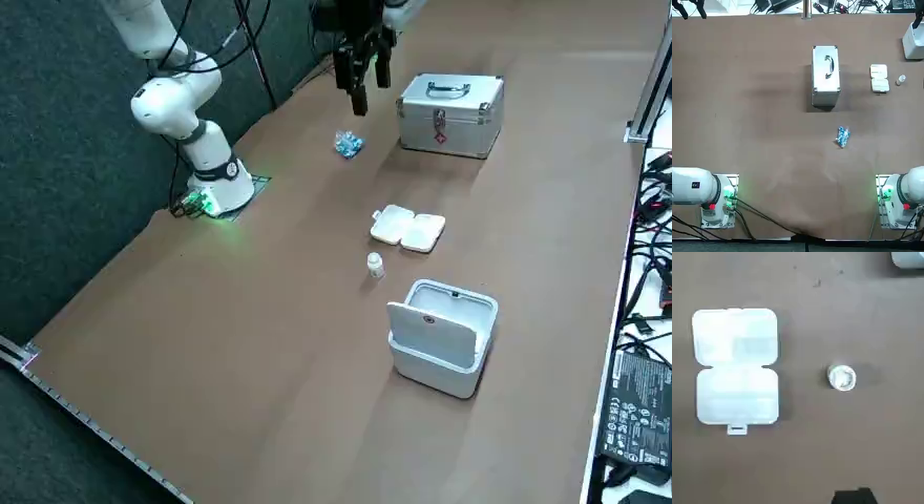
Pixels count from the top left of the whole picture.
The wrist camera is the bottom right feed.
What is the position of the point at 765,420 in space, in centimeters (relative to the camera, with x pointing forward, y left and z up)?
(51.6, 4.4, -5.7)

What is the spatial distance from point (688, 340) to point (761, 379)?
0.373 ft

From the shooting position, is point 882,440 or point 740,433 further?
point 882,440

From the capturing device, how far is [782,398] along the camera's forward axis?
53.5 centimetres

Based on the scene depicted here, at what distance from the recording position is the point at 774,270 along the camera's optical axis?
504mm

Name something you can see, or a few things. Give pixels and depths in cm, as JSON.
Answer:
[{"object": "medicine bottle", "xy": [842, 378], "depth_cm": 49.0}, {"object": "medicine box", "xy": [735, 368], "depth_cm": 51.1}]

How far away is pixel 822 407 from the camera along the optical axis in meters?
0.54

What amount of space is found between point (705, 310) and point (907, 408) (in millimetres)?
305

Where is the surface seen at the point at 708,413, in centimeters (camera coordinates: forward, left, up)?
(51.4, 12.2, -4.8)

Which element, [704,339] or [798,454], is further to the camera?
[798,454]

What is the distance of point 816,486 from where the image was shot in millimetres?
560

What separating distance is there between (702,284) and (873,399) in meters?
0.28

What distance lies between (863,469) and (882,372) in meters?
0.14

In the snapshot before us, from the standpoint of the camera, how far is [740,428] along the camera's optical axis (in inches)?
19.96

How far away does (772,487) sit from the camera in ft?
1.83

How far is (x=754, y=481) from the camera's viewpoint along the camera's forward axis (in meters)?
0.56

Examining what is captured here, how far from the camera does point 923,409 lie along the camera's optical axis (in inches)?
21.41
